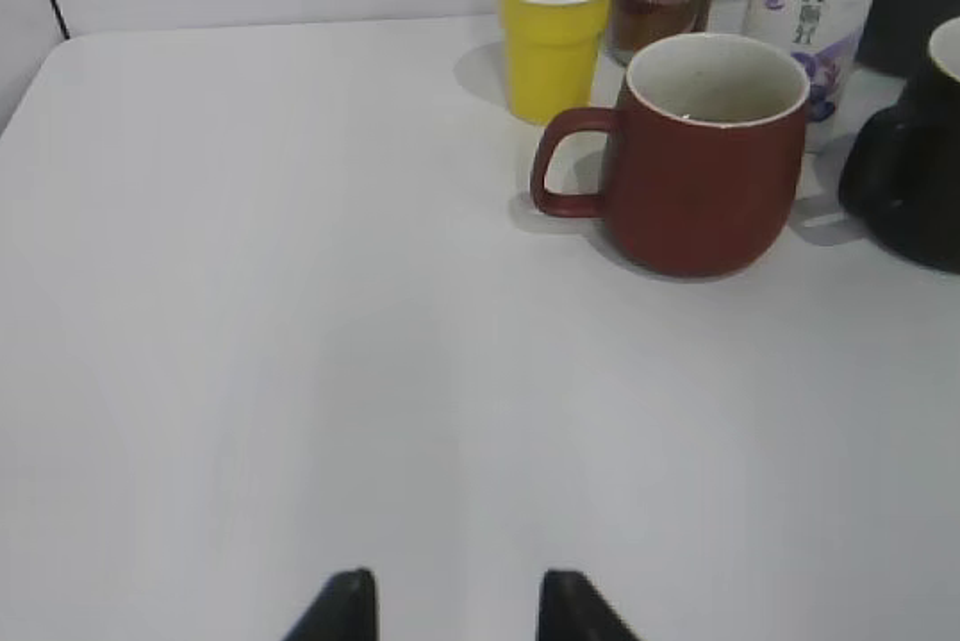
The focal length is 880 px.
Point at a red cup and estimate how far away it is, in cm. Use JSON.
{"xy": [705, 129], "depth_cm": 35.6}
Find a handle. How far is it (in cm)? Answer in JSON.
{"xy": [868, 188], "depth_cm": 39.3}
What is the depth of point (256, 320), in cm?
40.7
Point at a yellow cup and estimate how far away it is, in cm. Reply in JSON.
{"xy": [550, 34], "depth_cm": 46.1}
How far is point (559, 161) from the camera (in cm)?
48.0
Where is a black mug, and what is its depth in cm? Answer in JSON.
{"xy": [923, 177], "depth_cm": 38.8}
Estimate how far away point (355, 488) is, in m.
0.34
